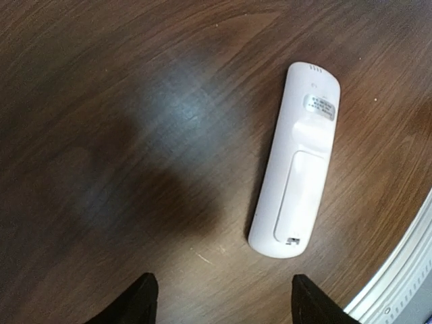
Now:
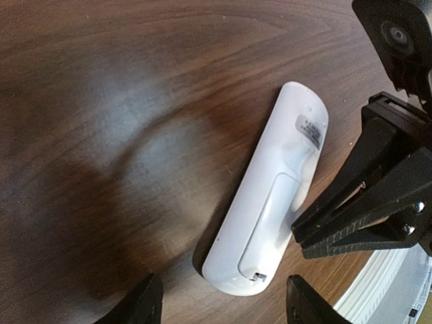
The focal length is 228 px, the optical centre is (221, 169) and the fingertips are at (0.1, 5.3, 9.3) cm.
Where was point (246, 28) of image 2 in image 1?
[240, 27]
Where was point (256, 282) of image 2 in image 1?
[292, 245]
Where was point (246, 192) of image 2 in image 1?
[271, 173]
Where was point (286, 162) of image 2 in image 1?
[301, 140]
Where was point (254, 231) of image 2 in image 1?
[281, 205]
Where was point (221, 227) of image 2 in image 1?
[257, 204]
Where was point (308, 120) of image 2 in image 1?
[314, 97]
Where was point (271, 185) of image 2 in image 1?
[290, 164]
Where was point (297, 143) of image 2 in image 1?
[308, 120]
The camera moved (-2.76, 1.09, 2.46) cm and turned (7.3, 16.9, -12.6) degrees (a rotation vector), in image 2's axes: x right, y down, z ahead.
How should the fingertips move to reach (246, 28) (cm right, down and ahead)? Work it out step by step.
In image 1: (240, 27)
Lens distortion: too large to triangulate
Depth by eye ≈ 13.7 cm
Right of the camera ≈ 1.7 cm
Down from the camera ≈ -9.7 cm
From the fingertips = (right, down, depth) - fingertips = (1.7, -9.7, 13.7) - (0.1, 5.3, 9.3) = (1.6, -15.0, 4.4) cm
Between the fingers? no
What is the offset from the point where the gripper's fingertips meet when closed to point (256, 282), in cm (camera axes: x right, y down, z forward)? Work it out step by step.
In image 1: (292, 245)
Lens distortion: large, but it mostly cancels out here
With the camera's turn undone = (292, 245) rotated by (-7.3, -16.9, 12.6) degrees = (203, 282)
Disparity in x = 203 - 256 = -53 px
Pixels from centre = 203 - 221 = -18 px
Depth = (focal length × move right - pixels from centre × move ahead) / disparity = (228 × (-2.76) - (-18) × 2.46) / (-53) = (-629.28 - (-44.28)) / (-53) = -585 / (-53) = 11.0 cm
Right of the camera ≈ 1.9 cm
Down from the camera ≈ 6.0 cm
From the fingertips = (right, down, depth) - fingertips = (1.9, 6.0, 11.0) - (0.1, 5.3, 9.3) = (1.8, 0.7, 1.7) cm
Between the fingers? maybe
